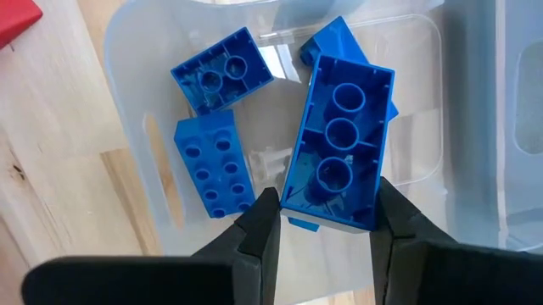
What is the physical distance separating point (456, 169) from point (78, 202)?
0.896ft

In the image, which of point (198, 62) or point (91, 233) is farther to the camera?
point (91, 233)

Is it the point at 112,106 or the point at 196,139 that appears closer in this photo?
the point at 196,139

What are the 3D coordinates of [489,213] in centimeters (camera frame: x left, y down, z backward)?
(-15.7, 4.4, -19.9)

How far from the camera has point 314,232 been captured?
21.2cm

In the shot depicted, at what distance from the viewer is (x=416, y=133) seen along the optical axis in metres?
0.20

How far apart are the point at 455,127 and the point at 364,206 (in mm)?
155

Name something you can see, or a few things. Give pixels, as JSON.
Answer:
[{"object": "clear bin", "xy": [137, 102]}]

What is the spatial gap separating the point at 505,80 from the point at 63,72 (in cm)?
29.6

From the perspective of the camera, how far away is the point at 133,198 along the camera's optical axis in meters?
0.19

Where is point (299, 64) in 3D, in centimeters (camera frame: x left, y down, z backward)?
(-1.6, -5.8, -18.1)

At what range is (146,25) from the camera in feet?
0.55

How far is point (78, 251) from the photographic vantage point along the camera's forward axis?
0.632ft

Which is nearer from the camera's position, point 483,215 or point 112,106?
point 112,106

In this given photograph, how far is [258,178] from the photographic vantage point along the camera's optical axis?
196 mm

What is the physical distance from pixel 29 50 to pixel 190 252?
16.3 centimetres

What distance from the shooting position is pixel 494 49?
0.17 metres

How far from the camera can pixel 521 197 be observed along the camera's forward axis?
0.22 meters
